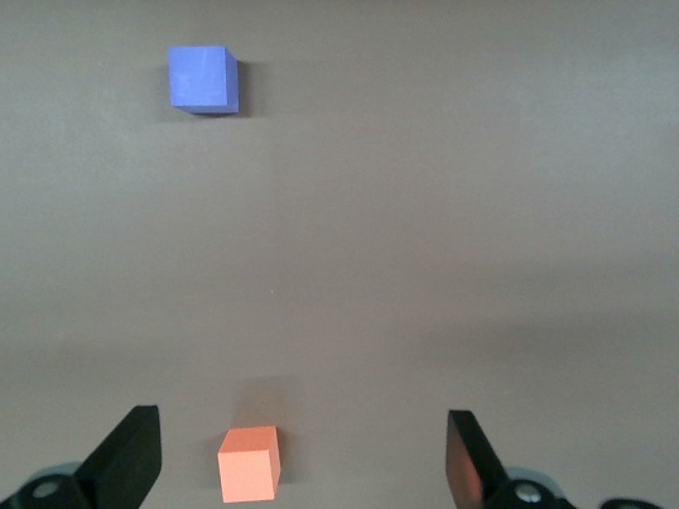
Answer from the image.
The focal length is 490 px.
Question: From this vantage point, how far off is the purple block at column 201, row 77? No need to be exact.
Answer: Roughly 50 cm.

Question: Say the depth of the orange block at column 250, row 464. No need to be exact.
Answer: Looks like 57 cm.

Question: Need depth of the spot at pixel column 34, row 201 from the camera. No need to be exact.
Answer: The camera is 58 cm from the spot at pixel column 34, row 201.

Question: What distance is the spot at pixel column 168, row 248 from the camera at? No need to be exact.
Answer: 59 cm or so.

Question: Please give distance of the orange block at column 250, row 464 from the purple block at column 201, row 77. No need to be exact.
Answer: 44 cm or so.

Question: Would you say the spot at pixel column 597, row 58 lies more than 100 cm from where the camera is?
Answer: No

